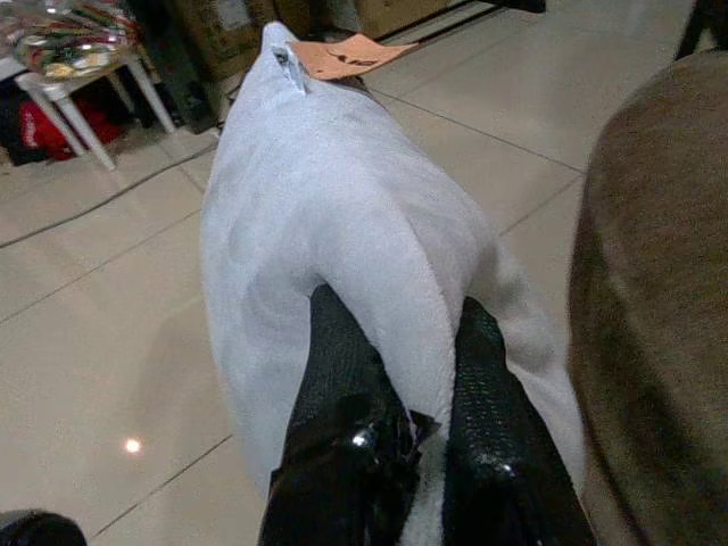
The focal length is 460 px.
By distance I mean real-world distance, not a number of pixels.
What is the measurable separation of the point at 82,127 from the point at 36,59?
0.562 ft

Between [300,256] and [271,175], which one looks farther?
[271,175]

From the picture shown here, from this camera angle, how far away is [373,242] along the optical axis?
70mm

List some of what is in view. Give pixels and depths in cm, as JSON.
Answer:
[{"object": "pillow", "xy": [341, 216], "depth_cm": 8.0}]

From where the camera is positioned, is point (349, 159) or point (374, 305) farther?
point (349, 159)

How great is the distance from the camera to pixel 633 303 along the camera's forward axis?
9.70 inches

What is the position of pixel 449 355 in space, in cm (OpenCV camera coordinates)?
(1.1, 1.1, 6.0)

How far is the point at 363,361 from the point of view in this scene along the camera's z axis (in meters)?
0.06

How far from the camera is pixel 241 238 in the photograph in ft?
0.44

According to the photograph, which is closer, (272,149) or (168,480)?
(272,149)

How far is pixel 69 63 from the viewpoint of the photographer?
1.10 m

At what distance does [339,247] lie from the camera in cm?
7.7

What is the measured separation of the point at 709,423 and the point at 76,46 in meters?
1.37

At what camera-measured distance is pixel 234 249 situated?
5.36 inches

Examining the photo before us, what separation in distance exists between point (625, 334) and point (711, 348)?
48 mm

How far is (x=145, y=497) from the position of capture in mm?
656

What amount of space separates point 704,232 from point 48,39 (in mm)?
1345

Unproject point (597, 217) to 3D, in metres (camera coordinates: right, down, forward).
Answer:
(0.149, -0.033, 0.297)
